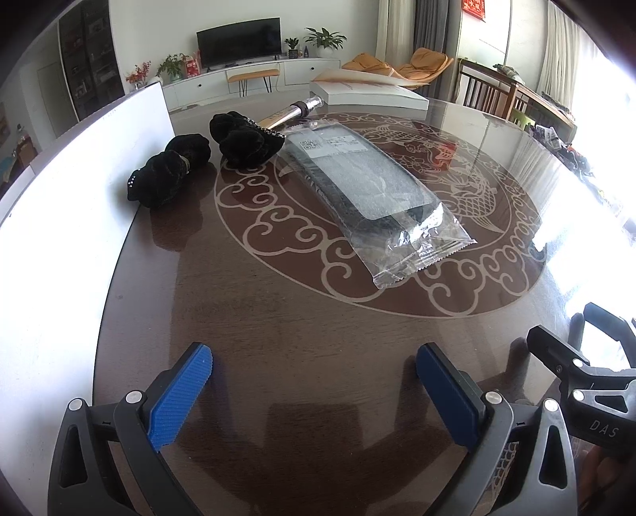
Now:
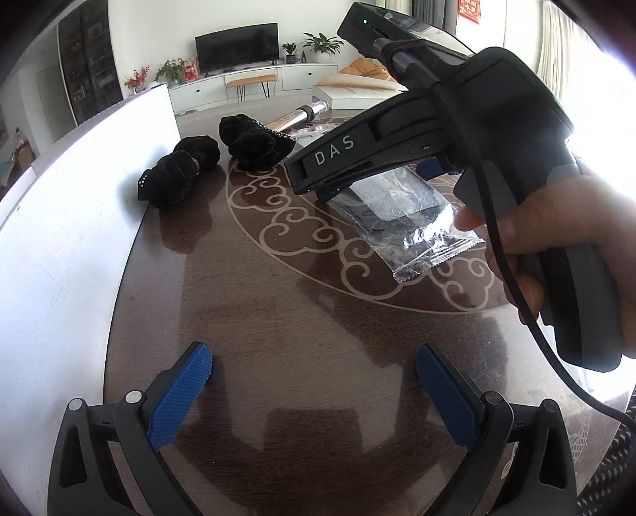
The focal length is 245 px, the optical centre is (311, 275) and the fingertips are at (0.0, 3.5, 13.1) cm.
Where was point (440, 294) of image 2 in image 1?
[425, 297]
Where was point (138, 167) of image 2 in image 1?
[130, 164]
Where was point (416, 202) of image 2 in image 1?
[404, 201]
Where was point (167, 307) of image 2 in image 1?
[155, 305]
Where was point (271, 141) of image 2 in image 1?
[259, 139]
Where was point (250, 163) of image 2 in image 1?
[239, 161]
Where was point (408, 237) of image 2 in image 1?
[393, 239]
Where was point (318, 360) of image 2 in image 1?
[305, 360]
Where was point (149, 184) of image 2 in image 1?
[138, 184]
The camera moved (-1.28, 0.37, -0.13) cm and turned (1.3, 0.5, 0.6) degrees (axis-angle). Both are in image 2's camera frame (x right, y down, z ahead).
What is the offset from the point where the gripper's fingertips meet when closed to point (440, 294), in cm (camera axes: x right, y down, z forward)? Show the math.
Same point in image 1: (425, 297)
Lens distortion: too large to triangulate
Estimated depth: about 13.6 cm
Right of the camera: about 7.9 cm
Down from the camera: about 1.1 cm
Offset = (right, down, depth) - fingertips = (7.9, 1.1, 13.6) - (0.0, 3.5, 13.1) = (7.9, -2.4, 0.5) cm
If I closed now, would that point be between the fingertips? no
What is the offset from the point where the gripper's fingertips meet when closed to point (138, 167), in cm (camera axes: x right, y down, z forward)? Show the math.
Same point in image 1: (130, 164)
Lens distortion: too large to triangulate
Estimated depth: about 17.0 cm
Right of the camera: about -16.1 cm
Down from the camera: about -10.1 cm
Offset = (right, down, depth) - fingertips = (-16.1, -10.1, 17.0) - (0.0, 3.5, 13.1) = (-16.1, -13.6, 3.9) cm
If I closed now, would that point be between the fingertips? no
